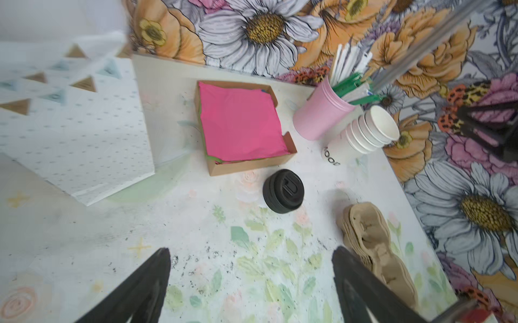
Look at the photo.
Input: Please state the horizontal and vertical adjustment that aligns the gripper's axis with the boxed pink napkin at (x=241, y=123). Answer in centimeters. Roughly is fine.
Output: 3 cm to the left, 4 cm down.
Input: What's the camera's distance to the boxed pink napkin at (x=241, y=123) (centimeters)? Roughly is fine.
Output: ~44 cm.
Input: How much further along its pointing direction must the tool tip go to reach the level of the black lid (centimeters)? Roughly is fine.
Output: ~25 cm.
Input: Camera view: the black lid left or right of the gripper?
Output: Right.
